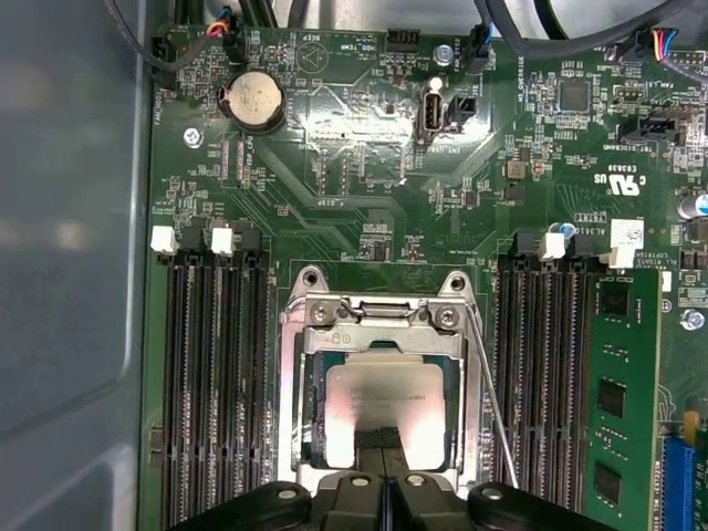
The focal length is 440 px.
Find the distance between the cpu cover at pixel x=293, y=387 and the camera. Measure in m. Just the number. 0.164
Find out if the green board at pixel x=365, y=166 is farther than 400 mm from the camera no
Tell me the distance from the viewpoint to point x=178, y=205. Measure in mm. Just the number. 166
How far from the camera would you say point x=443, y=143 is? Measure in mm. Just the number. 169
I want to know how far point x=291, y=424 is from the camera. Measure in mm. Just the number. 164
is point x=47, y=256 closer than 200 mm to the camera yes
